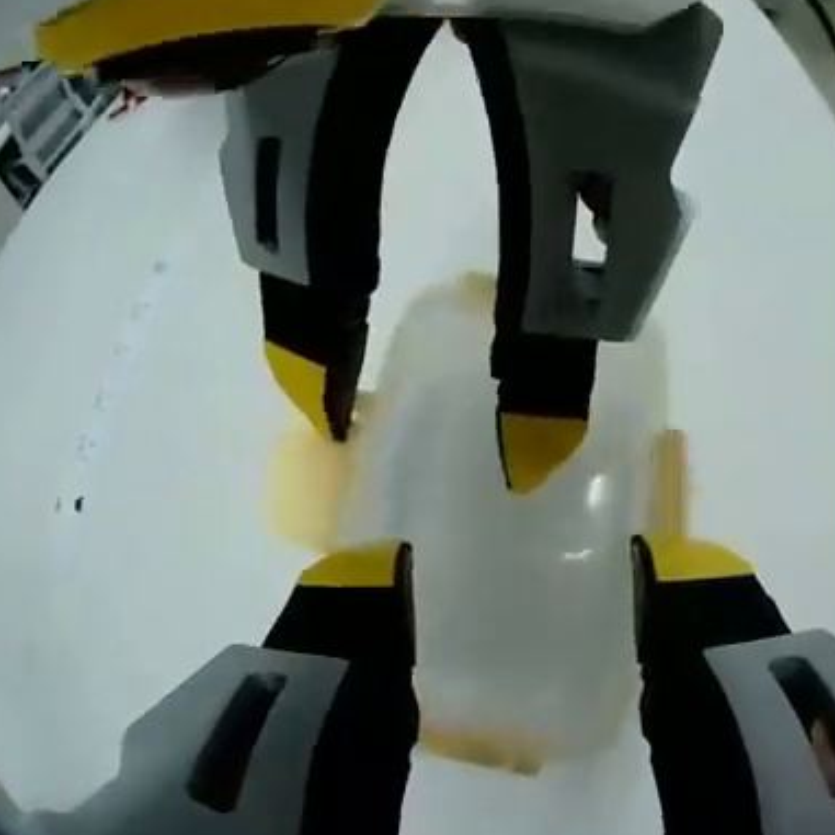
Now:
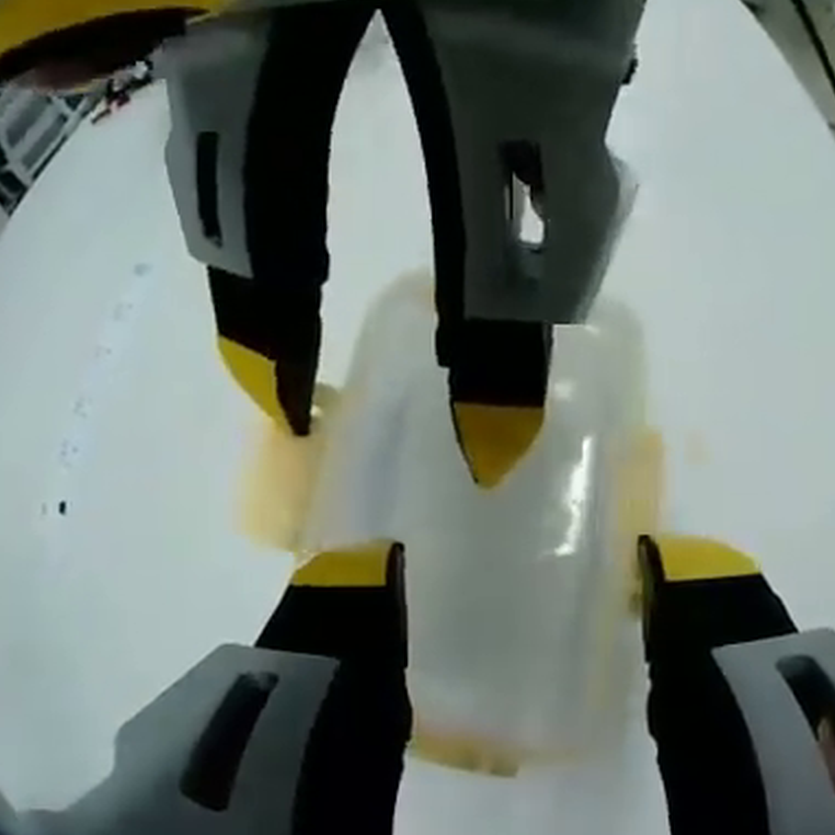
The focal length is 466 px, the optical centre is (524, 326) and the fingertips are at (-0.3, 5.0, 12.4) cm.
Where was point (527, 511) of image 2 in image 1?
[554, 516]
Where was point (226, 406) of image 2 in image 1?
[256, 408]
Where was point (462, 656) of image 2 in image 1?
[480, 656]
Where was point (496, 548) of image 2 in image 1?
[521, 552]
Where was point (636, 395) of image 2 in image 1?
[659, 404]
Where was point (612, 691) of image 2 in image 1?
[625, 690]
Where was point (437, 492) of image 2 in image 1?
[465, 495]
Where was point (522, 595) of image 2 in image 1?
[545, 596]
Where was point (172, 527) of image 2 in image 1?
[192, 526]
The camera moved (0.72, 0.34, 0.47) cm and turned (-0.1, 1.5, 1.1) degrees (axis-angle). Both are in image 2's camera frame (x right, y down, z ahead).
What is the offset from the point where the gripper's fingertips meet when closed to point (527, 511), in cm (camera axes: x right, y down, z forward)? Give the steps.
Match in image 1: (554, 516)
Lens distortion: too large to triangulate
Depth ≈ 20.3 cm
Right of the camera ≈ 0.1 cm
Down from the camera ≈ 8.5 cm
From the fingertips = (right, down, depth) − fingertips = (0.1, 8.5, 20.3) − (-0.3, 5.0, 12.4) = (0.4, 3.5, 7.9) cm
If I closed now, would that point be between the fingertips? no
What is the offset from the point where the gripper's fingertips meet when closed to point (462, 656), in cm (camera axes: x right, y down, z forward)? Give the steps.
Match in image 1: (480, 656)
Lens distortion: too large to triangulate
Depth ≈ 16.7 cm
Right of the camera ≈ -2.7 cm
Down from the camera ≈ 14.6 cm
From the fingertips = (right, down, depth) − fingertips = (-2.7, 14.6, 16.7) − (-0.3, 5.0, 12.4) = (-2.4, 9.6, 4.3) cm
If I closed now, would that point be between the fingertips? no
